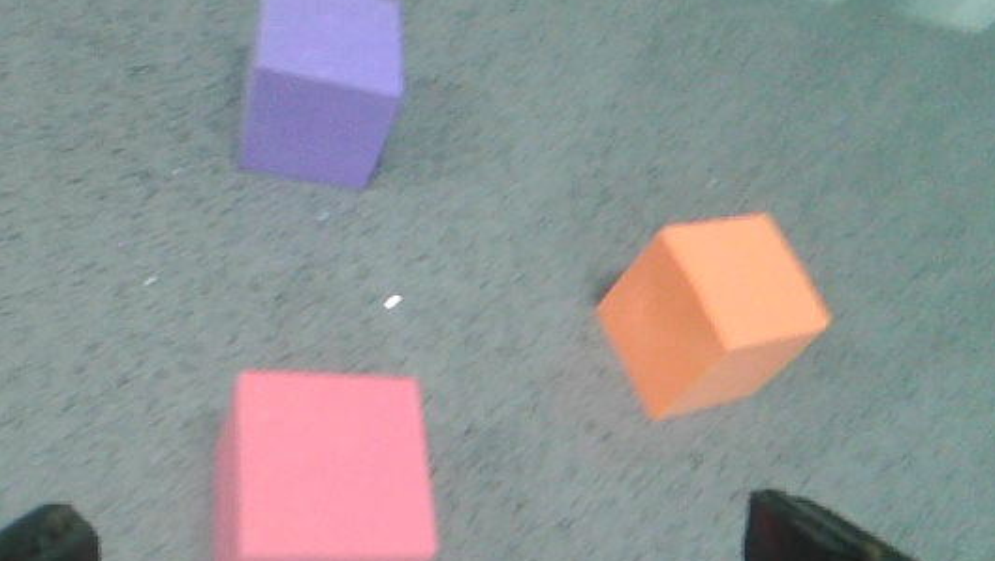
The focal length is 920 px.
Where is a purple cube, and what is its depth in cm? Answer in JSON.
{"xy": [322, 81], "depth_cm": 37.5}
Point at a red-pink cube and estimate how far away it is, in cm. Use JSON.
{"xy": [322, 490], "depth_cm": 27.8}
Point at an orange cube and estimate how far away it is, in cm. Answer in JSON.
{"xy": [715, 311], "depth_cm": 36.9}
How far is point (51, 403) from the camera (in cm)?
33.2
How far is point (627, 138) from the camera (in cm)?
51.3
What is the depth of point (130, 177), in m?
0.396
